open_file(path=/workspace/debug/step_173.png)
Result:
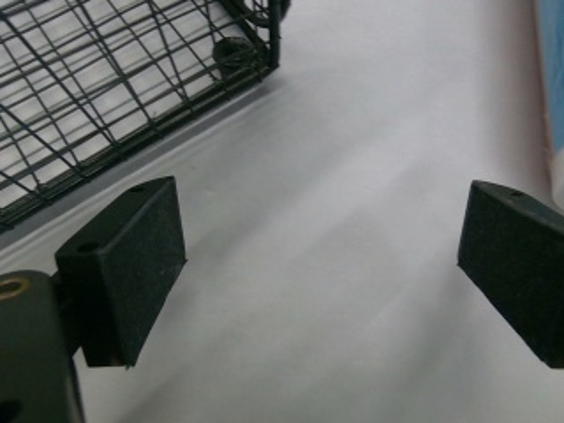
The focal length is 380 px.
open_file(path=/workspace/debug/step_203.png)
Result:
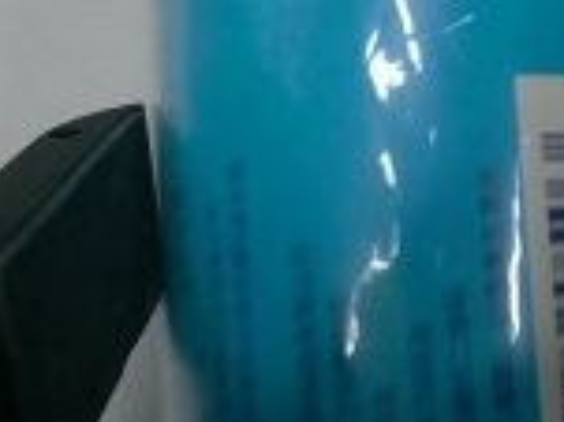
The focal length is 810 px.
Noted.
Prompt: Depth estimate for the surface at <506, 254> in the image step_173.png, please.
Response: 8.2cm

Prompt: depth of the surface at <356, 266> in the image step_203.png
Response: 7.6cm

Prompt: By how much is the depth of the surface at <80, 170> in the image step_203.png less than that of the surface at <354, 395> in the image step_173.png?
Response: 2.4cm

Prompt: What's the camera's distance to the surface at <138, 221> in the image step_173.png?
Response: 8.0cm

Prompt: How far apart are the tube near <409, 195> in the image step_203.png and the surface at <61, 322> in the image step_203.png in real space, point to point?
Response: 3.5cm

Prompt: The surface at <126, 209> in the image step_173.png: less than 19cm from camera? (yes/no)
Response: Yes

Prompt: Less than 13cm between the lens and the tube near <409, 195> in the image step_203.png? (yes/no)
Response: Yes

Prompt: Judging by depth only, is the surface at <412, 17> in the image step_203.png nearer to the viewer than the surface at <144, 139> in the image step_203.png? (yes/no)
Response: Yes

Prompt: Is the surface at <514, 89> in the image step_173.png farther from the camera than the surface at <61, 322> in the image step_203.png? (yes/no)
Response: Yes

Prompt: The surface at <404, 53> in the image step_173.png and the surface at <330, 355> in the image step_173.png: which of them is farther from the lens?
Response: The surface at <404, 53> in the image step_173.png

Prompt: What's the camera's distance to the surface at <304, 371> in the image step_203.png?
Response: 7.7cm

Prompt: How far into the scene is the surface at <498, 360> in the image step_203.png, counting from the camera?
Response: 7.3cm

